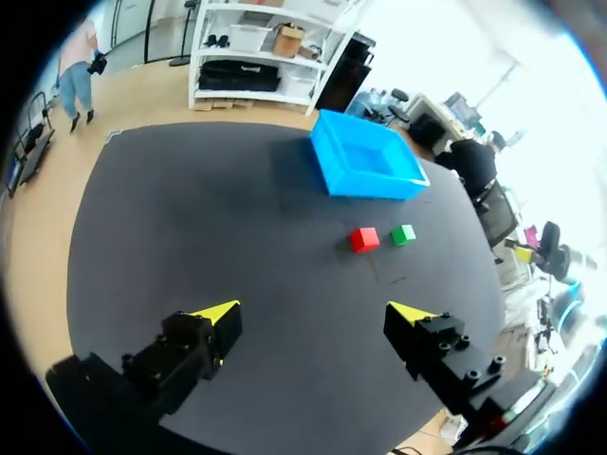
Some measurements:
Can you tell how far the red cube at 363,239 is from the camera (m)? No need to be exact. 0.29
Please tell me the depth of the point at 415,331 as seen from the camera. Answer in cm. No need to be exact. 6
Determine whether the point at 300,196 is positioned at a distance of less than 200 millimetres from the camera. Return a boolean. false
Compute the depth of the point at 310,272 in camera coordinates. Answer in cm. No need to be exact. 26
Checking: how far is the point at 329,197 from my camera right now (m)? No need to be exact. 0.33
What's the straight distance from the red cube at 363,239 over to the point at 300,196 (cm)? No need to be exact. 12
